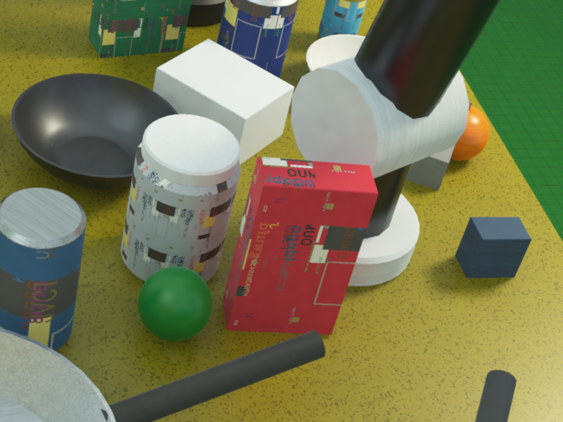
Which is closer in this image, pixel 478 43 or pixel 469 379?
pixel 469 379

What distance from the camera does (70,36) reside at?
1274 millimetres

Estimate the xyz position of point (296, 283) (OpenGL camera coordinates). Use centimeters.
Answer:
(1.2, -5.8, -96.2)

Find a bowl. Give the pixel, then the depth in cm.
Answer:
(86, 126), 114.8 cm

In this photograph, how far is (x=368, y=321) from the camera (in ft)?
3.387

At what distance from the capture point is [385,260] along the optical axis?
3.440 feet

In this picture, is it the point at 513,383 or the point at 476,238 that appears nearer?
the point at 513,383

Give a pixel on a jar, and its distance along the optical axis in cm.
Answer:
(181, 196), 94.0 cm

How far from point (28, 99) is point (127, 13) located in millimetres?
175

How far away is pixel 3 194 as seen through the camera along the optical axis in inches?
41.74

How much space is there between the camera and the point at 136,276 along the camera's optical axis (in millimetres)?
1015

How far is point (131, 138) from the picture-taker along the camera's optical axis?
3.762 ft

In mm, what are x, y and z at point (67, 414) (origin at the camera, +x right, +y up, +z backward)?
(-155, -147, -864)

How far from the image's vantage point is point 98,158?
1.119 metres

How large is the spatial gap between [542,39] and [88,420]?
2.652m

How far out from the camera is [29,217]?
0.863 meters

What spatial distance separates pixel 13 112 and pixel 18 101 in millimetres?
18

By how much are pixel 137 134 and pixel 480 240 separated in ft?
1.117

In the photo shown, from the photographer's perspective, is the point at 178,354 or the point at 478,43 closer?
the point at 178,354
